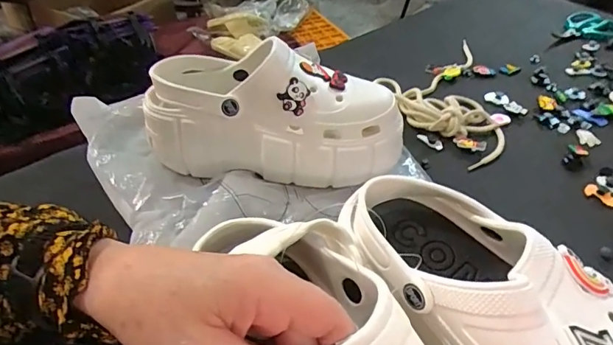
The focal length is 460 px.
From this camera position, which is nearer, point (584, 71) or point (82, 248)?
point (82, 248)

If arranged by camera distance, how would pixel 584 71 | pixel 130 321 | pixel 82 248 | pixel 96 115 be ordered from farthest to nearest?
pixel 584 71, pixel 96 115, pixel 82 248, pixel 130 321

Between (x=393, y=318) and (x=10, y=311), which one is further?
(x=10, y=311)

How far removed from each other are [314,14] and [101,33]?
2.518 feet

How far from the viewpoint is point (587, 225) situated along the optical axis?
41.8cm

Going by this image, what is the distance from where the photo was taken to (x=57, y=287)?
0.22 meters

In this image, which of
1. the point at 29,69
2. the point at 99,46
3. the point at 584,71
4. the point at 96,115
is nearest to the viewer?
the point at 96,115

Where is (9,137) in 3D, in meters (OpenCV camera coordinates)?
(-0.766, -0.090, 1.174)

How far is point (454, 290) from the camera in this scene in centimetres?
24.1

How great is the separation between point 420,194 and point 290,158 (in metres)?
0.15

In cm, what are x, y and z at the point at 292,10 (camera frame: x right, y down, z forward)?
(-5.3, -62.4, 175.8)

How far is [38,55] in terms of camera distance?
1.24m

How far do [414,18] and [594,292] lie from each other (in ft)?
1.99

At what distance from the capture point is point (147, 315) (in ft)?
0.61

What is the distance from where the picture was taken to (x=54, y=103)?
4.172ft

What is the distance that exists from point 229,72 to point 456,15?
51.6 centimetres

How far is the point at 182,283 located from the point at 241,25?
150.2 centimetres

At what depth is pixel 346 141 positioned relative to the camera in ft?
1.39

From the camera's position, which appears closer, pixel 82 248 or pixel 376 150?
pixel 82 248

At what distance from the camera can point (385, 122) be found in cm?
41.9

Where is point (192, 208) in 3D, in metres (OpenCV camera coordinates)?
(-0.089, 0.028, 0.357)

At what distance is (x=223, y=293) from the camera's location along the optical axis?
195 mm

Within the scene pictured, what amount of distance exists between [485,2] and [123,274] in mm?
826
